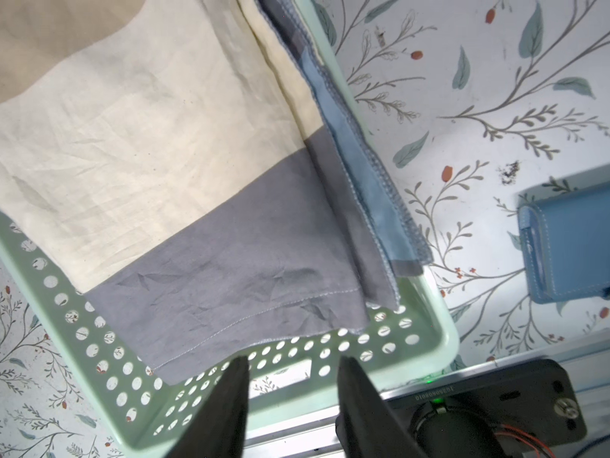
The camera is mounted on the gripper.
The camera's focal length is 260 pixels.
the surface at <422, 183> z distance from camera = 21 cm
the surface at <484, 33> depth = 18 cm
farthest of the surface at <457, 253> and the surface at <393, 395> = The surface at <393, 395>
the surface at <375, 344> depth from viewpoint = 18 cm
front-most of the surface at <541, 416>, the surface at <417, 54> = The surface at <417, 54>
